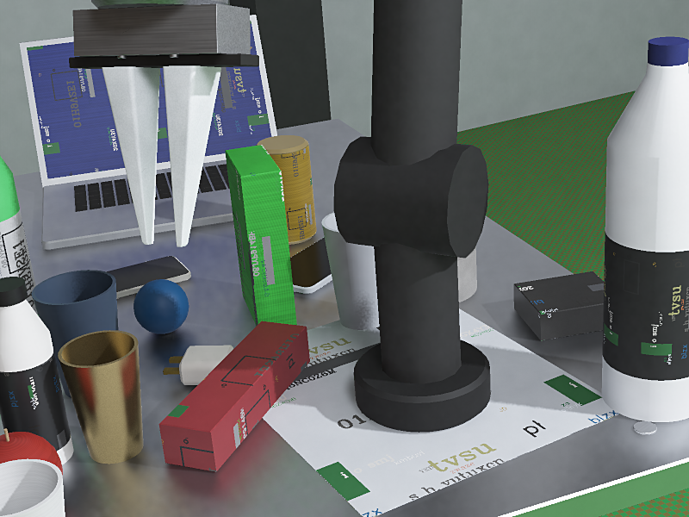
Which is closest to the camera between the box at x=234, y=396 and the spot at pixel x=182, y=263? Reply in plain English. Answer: The box at x=234, y=396 is closest.
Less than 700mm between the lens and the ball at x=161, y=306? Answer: No
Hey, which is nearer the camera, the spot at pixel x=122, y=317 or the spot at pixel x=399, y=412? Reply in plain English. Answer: I'd say the spot at pixel x=399, y=412.
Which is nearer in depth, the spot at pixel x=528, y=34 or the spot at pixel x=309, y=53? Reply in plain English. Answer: Looks like the spot at pixel x=309, y=53.
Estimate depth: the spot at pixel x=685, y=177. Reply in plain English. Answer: Around 826mm.
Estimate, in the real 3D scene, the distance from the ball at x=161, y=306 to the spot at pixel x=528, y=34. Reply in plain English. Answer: Best guess: 3348mm.
